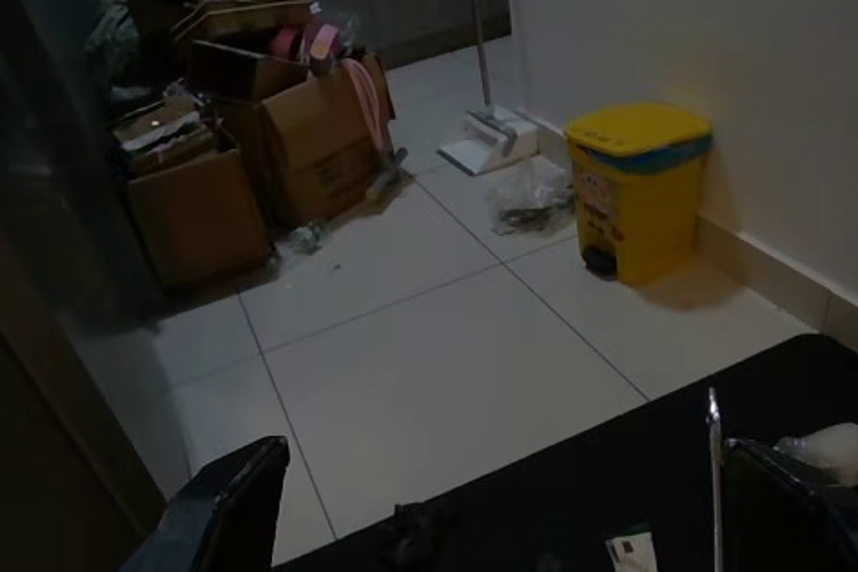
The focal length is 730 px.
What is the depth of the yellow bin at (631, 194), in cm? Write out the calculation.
Physical span ≈ 22.0 cm
Edges: (577, 200), (698, 187)
Span in the image = √((698 - 577)² + (200 - 187)²) = 122 px
Distance = focal length × physical span / span in the image = 730 × 22.0 / 122 = 131.6 cm
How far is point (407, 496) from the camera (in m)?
1.07
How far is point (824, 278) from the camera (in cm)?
116.3
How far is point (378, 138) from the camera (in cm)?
175.1
